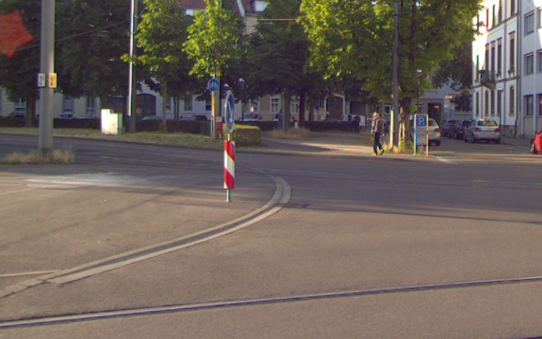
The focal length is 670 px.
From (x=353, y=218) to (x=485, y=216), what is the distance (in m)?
1.90

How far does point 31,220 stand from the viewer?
8.40 m

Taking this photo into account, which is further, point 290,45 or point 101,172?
point 290,45

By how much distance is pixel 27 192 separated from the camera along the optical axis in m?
11.1

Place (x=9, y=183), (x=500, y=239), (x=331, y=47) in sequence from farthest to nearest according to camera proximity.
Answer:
(x=331, y=47), (x=9, y=183), (x=500, y=239)

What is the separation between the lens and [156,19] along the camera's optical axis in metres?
39.2

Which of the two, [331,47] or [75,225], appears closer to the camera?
[75,225]

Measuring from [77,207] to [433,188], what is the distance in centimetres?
690

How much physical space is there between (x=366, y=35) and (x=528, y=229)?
21816mm

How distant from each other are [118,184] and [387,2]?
22691mm

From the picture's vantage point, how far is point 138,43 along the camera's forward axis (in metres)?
43.4

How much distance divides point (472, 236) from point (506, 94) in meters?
48.6

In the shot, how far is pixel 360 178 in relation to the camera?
15.0m

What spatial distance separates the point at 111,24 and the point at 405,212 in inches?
1454

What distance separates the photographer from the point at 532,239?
769 cm

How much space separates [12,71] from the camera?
49.2m

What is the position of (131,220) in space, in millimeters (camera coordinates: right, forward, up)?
(-1732, 8537, -605)

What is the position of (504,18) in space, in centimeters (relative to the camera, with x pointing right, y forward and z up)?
(1919, 5343, 1191)

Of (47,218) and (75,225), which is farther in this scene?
(47,218)

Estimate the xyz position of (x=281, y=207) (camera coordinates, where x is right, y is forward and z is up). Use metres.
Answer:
(0.17, 9.96, -0.53)

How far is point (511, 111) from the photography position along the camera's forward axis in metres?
51.8

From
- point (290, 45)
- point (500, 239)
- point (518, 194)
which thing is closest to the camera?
point (500, 239)

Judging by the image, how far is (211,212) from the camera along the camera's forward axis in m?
9.55
